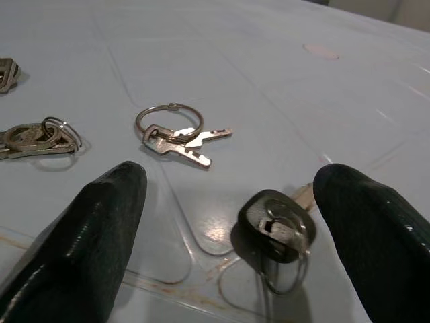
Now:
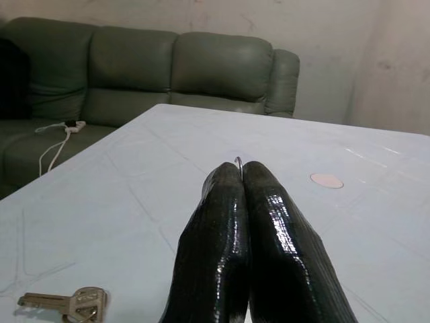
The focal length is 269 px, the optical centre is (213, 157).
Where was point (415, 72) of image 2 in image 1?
out of view
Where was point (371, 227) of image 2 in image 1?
[353, 95]
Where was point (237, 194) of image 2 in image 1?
on the gripper
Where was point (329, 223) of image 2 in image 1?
[304, 82]
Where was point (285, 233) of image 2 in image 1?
moved
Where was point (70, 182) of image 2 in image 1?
out of view
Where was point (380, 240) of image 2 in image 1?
[358, 106]
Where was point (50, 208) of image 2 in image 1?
out of view
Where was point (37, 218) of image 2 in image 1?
out of view
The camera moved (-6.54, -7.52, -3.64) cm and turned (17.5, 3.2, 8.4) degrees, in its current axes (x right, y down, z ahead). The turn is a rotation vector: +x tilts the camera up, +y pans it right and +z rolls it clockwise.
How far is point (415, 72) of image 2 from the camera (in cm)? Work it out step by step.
In image 1: out of view, so can't triangulate
Depth: about 105.7 cm
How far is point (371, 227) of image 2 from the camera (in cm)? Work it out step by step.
In image 1: (353, 95)
Lens distortion: small
Without the rotation = (353, 95) rotated by (-17.5, -3.2, -8.4) degrees = (326, 161)
Shift in y = 161 - 227 = -66 px
Pixels from centre = 161 - 157 = 4 px
Depth = (focal length * move down - pixels from centre * move ahead) / shift = (269 * (-7.52) - 4 * (-3.64)) / (-66) = (-2022.88 - (-14.56)) / (-66) = -2008.32 / (-66) = 30.4 cm
